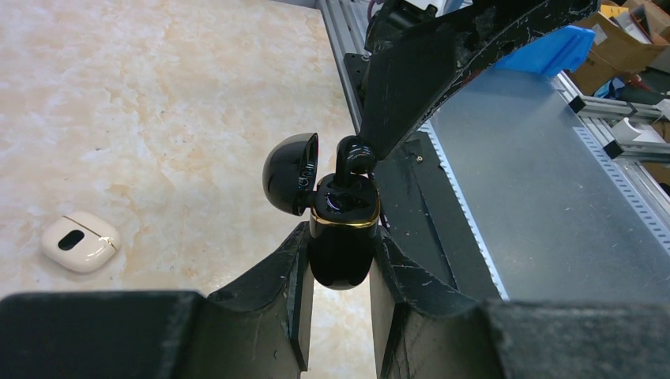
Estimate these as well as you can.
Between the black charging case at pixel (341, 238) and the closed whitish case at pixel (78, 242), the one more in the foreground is the black charging case.
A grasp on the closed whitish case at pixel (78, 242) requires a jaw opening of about 2 in.
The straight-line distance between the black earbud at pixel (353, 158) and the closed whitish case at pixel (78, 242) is 10 in.
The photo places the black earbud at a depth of 5 in.
